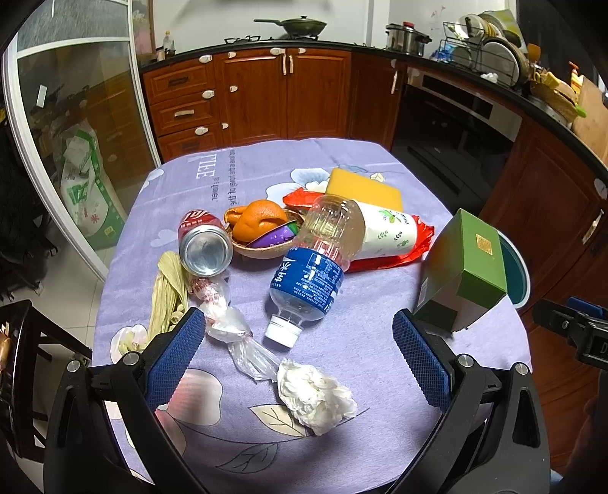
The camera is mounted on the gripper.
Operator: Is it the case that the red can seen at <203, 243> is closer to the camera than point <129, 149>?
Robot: Yes.
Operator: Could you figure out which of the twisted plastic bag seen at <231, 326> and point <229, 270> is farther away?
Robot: Point <229, 270>.
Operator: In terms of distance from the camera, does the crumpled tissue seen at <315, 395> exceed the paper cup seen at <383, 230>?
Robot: No.
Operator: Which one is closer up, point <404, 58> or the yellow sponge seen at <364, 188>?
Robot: The yellow sponge seen at <364, 188>.
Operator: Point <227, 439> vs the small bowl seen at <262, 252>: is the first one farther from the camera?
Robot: No.
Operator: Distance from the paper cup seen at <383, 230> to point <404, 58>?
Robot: 1005 mm.
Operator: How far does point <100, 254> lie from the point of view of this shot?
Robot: 846 mm.
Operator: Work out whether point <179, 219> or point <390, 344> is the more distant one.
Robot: Point <179, 219>.
